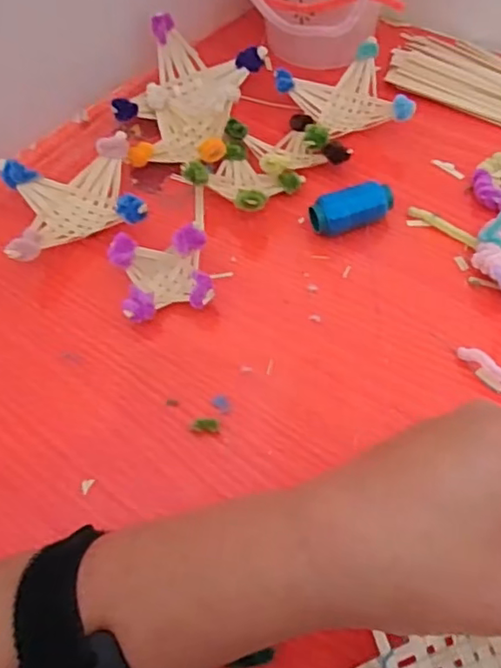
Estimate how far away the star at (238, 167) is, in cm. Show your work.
Edge pixels: (225, 126), (296, 191)
Real size ~ 6.7 cm
Size in the image = sqrt((296 - 225)**2 + (191 - 126)**2) = 96 px
Focal length ~ 600 px
Distance from the camera = focal length * real size / size in the image = 600 * 6.7 / 96 = 41.9 cm
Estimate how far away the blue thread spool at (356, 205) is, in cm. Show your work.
Edge pixels: (309, 221), (393, 196)
Real size ~ 5.9 cm
Size in the image = sqrt((393 - 309)**2 + (221 - 196)**2) = 88 px
Distance from the camera = focal length * real size / size in the image = 600 * 5.9 / 88 = 40.2 cm
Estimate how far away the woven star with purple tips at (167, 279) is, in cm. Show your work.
Edge pixels: (108, 258), (206, 242)
Real size ~ 6.0 cm
Size in the image = sqrt((206 - 108)**2 + (258 - 242)**2) = 99 px
Distance from the camera = focal length * real size / size in the image = 600 * 6.0 / 99 = 36.4 cm
